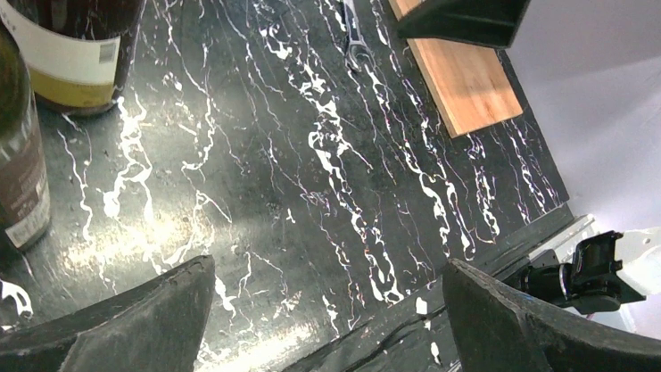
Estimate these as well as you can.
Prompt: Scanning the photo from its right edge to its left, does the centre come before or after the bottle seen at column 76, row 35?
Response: before

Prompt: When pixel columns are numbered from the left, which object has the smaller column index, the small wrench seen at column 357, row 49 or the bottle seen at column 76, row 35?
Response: the bottle

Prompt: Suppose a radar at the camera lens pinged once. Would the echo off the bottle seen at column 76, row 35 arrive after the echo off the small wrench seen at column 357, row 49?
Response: no

